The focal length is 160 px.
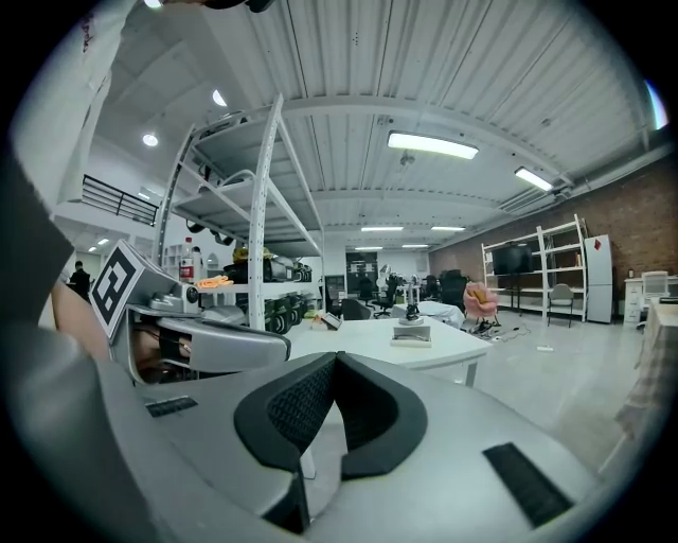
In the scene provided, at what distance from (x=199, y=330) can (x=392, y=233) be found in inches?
206.41

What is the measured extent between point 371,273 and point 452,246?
3070 mm

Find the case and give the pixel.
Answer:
(411, 336)

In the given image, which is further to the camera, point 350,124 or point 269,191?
point 350,124

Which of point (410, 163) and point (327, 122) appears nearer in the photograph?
point (327, 122)

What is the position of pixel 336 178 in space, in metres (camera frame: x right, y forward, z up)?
(-0.058, 2.707, 1.676)

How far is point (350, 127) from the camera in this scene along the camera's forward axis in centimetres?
160.5

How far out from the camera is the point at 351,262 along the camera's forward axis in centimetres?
505.9

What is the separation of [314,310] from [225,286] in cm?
148.2

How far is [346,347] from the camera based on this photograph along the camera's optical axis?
2.020 feet

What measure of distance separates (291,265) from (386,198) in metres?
2.529

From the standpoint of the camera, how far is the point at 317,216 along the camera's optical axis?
199.7 centimetres

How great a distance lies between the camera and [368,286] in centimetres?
494.0

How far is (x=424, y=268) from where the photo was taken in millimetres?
5037

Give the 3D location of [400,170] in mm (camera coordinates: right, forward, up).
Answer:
(1039, 2349, 1684)

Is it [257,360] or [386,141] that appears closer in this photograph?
[257,360]

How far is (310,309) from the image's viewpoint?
196.4 centimetres

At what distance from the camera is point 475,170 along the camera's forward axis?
82.33 inches
